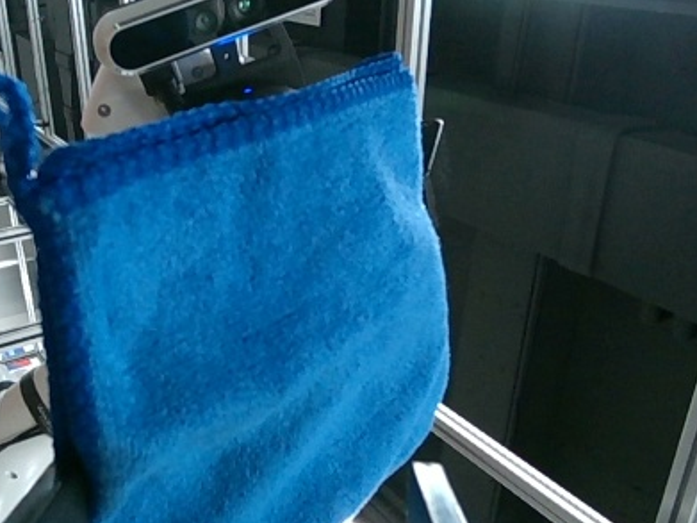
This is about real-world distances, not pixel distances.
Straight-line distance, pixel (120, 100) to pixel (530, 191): 229.2 cm.
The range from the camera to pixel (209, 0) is 30.8 cm.
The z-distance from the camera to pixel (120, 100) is 33.7 cm.
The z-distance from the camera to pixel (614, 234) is 228.2 cm.
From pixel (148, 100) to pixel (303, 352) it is 21.0 cm.
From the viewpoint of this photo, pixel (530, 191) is 249.6 cm away.
